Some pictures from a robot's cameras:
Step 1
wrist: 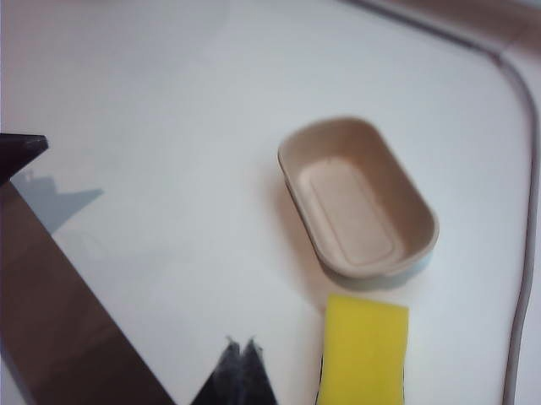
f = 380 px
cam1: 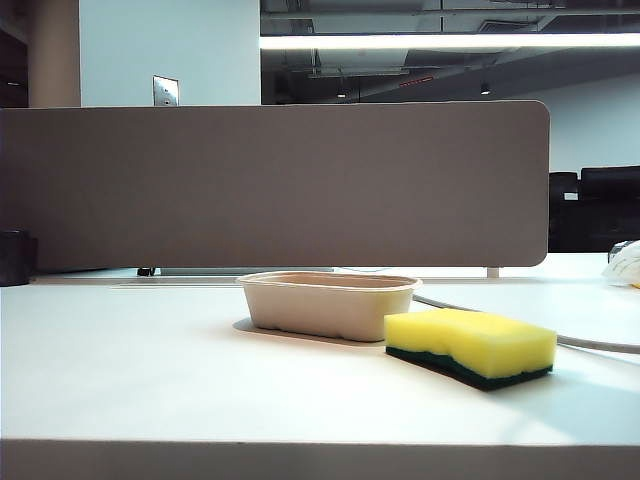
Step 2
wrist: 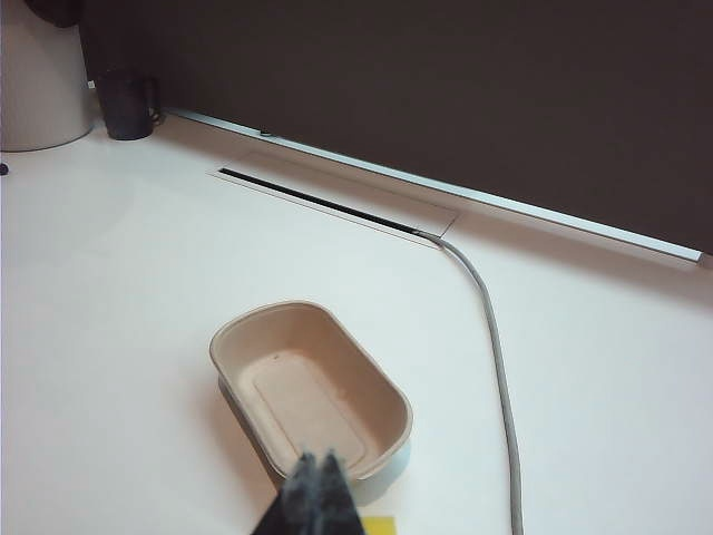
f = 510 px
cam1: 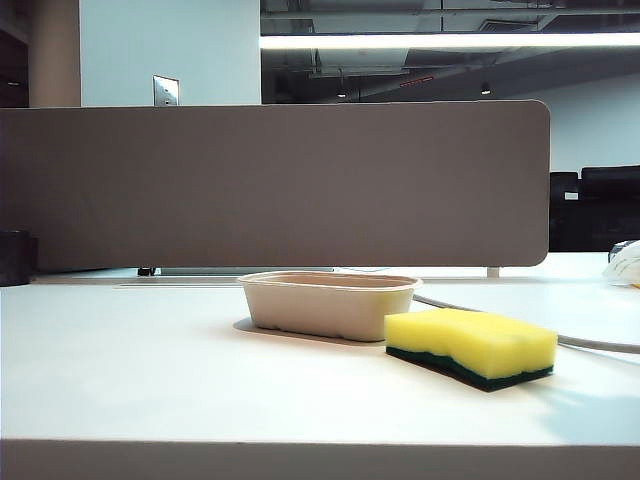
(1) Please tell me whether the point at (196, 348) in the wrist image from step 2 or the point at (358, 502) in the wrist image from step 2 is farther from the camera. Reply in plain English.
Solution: Looks like the point at (196, 348) in the wrist image from step 2.
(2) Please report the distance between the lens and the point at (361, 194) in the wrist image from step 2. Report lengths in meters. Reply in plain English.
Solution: Roughly 0.747 m from the viewpoint.
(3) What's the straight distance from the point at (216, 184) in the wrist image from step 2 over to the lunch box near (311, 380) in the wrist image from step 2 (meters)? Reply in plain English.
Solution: It comes to 0.414 m.
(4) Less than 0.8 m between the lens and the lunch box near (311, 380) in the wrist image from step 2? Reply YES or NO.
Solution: YES
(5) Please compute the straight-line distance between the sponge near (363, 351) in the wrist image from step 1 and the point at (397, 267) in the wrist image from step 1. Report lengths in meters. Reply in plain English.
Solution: Approximately 0.072 m.
